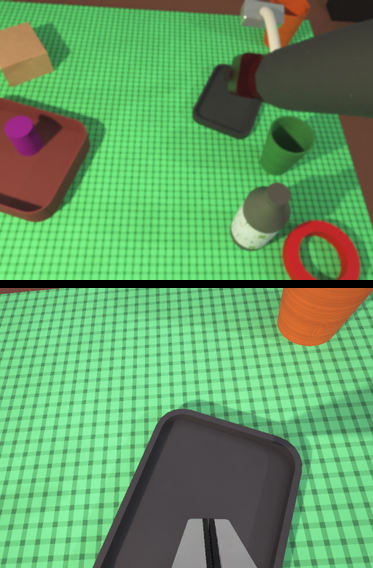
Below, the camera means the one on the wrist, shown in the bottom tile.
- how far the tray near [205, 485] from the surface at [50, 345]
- Around 22.0 centimeters.
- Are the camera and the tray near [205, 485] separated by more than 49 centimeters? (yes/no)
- No.
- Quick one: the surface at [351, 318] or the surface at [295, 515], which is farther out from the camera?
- The surface at [351, 318].
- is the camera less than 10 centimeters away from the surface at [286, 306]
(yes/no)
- No.
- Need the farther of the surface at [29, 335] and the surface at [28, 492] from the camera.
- The surface at [29, 335].
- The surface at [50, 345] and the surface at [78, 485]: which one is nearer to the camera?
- The surface at [78, 485].
